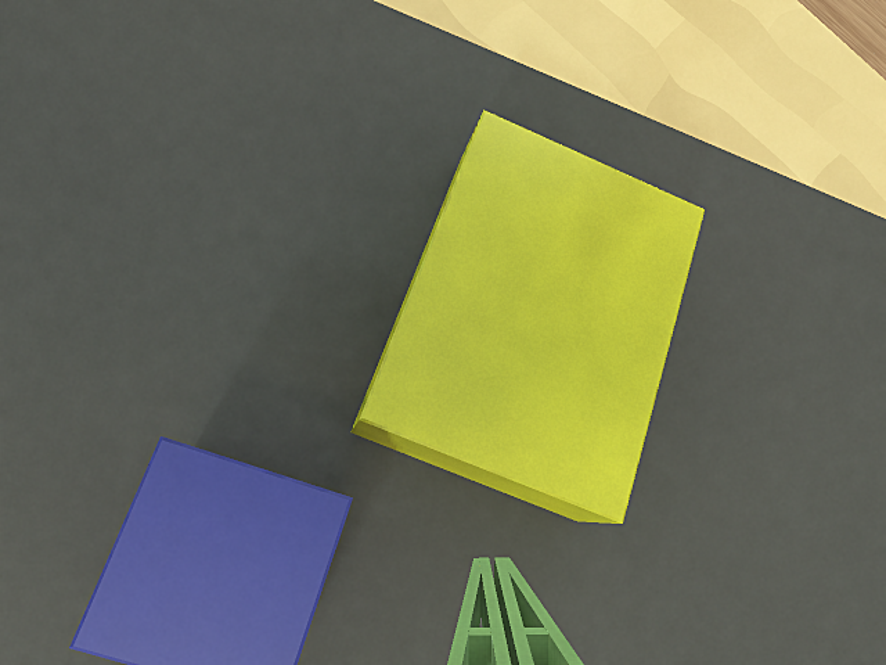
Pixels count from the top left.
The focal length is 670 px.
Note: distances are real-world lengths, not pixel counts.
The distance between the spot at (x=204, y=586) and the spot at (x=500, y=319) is 11 cm.
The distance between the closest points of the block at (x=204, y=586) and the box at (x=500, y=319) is 2 cm.
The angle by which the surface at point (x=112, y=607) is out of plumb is 90 deg.
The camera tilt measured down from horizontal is 72 deg.
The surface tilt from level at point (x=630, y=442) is 0 deg.
